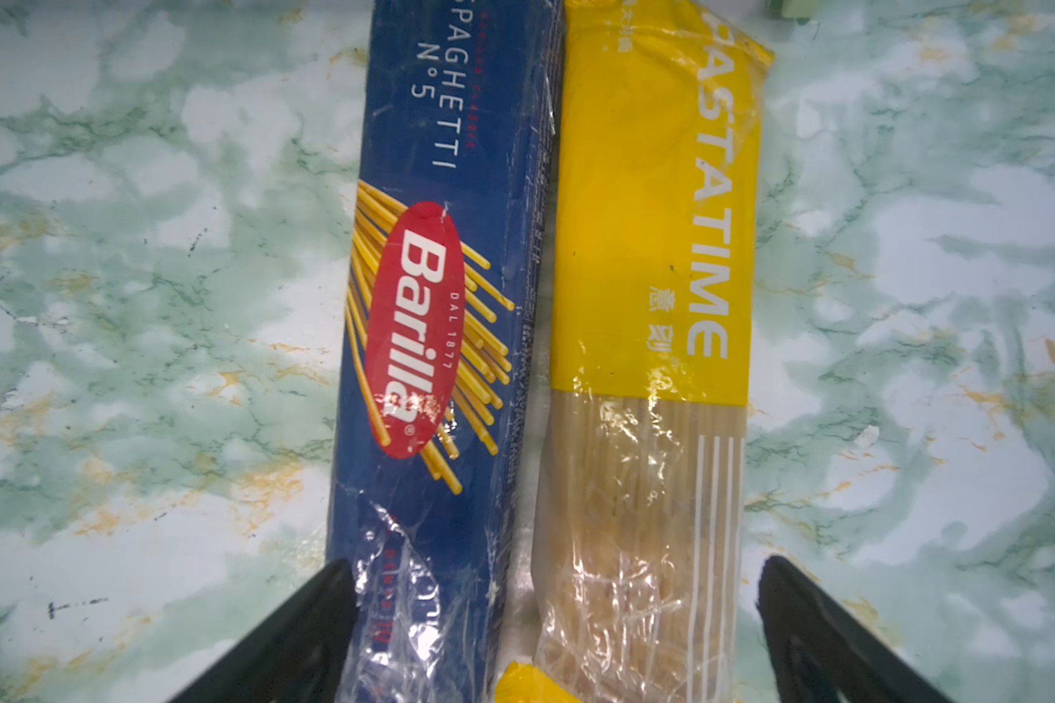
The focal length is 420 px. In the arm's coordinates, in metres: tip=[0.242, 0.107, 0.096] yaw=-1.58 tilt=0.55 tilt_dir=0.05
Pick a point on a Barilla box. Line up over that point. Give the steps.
Barilla box: pixel (462, 82)
Spot straight below the gripper: (558, 503)
Offset right in the image ≈ -0.034 m
Offset up in the image ≈ 0.145 m
Image right, in the arm's axes = (cos(yaw), sin(yaw)) = (cos(-1.58), sin(-1.58)) = (-0.009, -1.000)
Image up, in the arm's axes = (-sin(yaw), cos(yaw)) = (1.000, -0.009)
Move = offset right × image right + offset up × image up = -0.034 × (-0.009, -1.000) + 0.145 × (1.000, -0.009) = (0.145, 0.033) m
Target = tip + move = (0.242, 0.107) + (0.145, 0.033) = (0.387, 0.140) m
Distance to move = √(0.145² + 0.033²) = 0.149 m
Lined up before moving (within 0.02 m)? 0.149 ≥ 0.02, so no
